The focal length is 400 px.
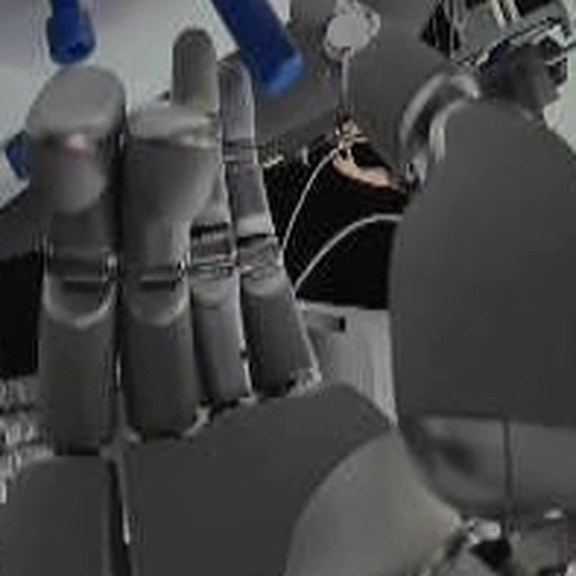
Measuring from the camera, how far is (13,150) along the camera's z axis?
0.518ft

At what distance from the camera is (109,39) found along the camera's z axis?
0.13m

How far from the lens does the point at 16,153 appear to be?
158 mm

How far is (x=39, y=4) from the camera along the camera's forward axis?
92 millimetres

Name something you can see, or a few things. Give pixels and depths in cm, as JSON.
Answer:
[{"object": "peg", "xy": [247, 13], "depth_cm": 10.2}]
